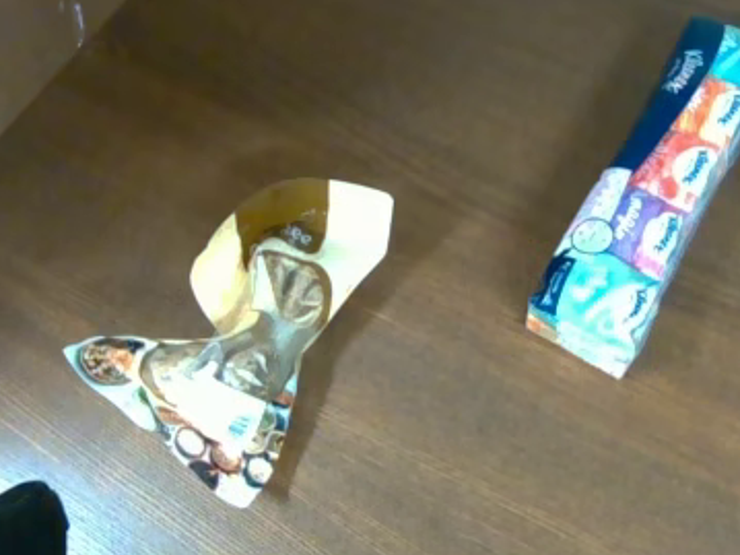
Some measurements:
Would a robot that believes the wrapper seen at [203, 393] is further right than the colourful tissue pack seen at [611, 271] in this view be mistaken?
yes
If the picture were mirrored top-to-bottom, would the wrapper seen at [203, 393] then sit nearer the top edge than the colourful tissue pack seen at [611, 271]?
yes
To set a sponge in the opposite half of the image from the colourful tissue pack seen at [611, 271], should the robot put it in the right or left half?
left
